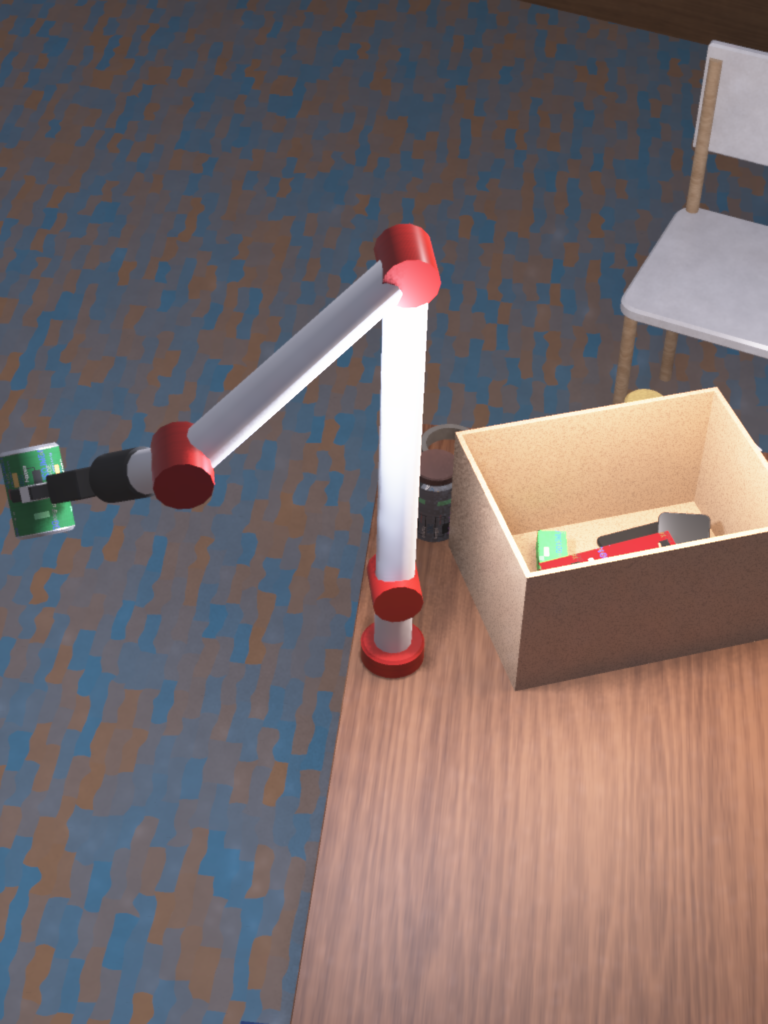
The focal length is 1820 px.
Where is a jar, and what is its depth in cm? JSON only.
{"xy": [434, 495], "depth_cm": 263.7}
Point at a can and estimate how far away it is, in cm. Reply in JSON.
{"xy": [34, 473], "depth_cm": 221.6}
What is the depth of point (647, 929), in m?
2.215
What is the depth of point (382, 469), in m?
2.282
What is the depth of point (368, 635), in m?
2.518
